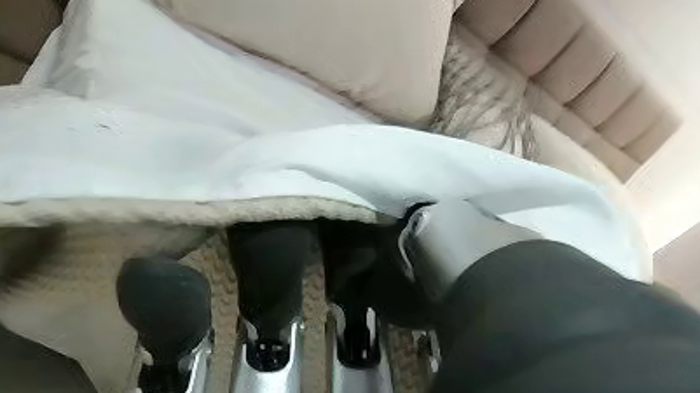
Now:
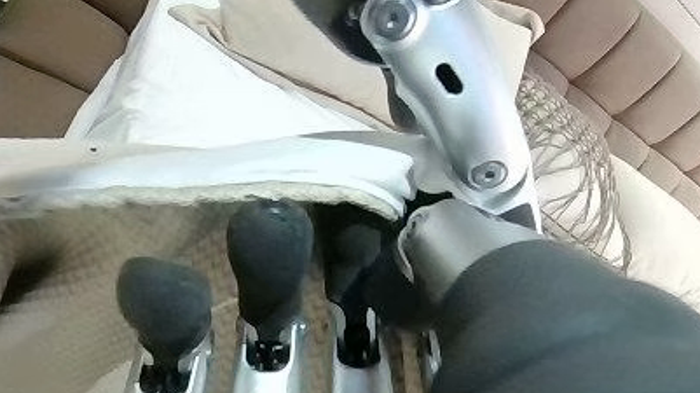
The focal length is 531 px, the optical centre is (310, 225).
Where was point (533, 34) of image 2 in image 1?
[454, 1]
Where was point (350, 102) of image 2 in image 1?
[295, 67]
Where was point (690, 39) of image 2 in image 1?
[590, 6]
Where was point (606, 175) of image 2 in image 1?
[526, 129]
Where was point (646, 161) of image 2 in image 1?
[560, 118]
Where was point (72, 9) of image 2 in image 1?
out of view
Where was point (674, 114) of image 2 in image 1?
[581, 75]
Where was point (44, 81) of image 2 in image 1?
out of view
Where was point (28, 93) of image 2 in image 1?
out of view
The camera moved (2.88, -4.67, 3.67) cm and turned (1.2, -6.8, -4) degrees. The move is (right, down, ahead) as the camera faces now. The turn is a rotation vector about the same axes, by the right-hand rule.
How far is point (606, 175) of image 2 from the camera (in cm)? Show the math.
Same point in image 1: (526, 129)
Lens distortion: small
Corrected for the turn = (526, 129) rotated by (-1.2, 6.8, 4) degrees = (609, 154)
Disparity in y = 154 - 175 = -21 px
Pixels from centre = 154 - 225 = -71 px
Depth = (focal length × move down - pixels from centre × move ahead) / disparity = (531 × (-4.67) - (-71) × 3.67) / (-21) = (-2479.77 - (-260.57)) / (-21) = -2219.2 / (-21) = 105.7 cm
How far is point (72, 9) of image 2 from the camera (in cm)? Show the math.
Same point in image 1: out of view, so can't triangulate
Estimated depth ≈ 86.9 cm
